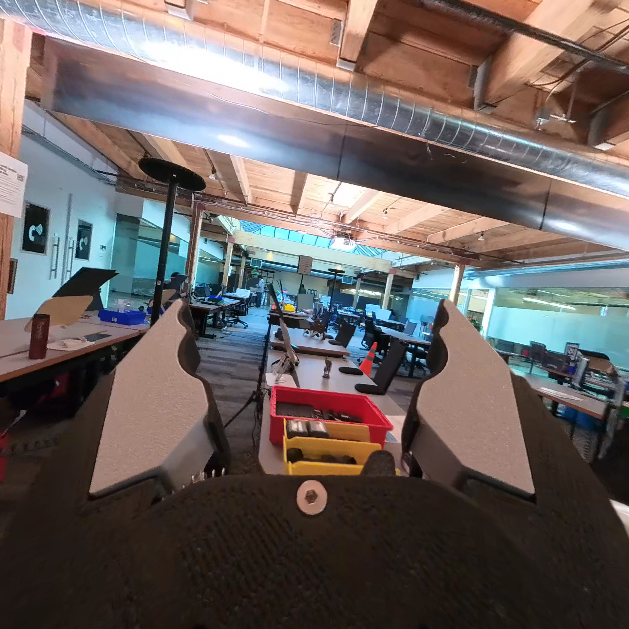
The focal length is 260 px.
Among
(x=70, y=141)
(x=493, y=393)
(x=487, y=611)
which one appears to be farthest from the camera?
(x=70, y=141)

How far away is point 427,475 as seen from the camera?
0.070 metres

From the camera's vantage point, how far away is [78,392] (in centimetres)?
209.5

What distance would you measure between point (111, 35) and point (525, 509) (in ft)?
9.029

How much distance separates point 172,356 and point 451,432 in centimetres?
8.7

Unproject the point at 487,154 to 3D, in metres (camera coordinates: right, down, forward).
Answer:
(1.408, -1.302, 2.146)

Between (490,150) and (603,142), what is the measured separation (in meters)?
1.301

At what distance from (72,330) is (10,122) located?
166.1 cm

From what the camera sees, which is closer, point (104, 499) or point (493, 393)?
point (104, 499)

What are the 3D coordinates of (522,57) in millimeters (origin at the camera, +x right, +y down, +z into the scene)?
(1474, -1827, 1874)

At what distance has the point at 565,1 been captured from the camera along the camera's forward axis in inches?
63.20

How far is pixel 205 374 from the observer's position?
351.7 cm

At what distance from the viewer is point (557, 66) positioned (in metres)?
2.178

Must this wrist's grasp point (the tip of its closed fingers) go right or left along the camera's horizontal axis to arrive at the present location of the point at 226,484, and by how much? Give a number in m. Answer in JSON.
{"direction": "left", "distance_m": 0.017}

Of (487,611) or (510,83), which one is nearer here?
(487,611)

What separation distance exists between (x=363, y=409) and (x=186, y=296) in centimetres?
423.0

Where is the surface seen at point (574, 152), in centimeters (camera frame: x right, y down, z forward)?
(209.0, -130.2, 212.1)

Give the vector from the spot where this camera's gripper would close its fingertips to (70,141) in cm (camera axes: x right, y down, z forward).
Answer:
(-445.5, -315.5, 466.7)

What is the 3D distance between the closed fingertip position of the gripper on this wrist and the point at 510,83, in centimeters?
293.0

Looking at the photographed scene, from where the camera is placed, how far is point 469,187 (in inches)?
101.91

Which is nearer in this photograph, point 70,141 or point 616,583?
point 616,583

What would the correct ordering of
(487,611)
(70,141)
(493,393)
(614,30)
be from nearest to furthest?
(487,611) → (493,393) → (614,30) → (70,141)

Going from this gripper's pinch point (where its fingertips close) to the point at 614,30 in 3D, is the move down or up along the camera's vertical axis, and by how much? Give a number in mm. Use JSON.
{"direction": "up", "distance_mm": 1995}

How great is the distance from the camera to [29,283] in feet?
14.847

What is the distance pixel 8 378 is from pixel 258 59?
2262 mm

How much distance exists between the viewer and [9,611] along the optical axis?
4.1 centimetres

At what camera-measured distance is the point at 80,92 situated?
2.178 m
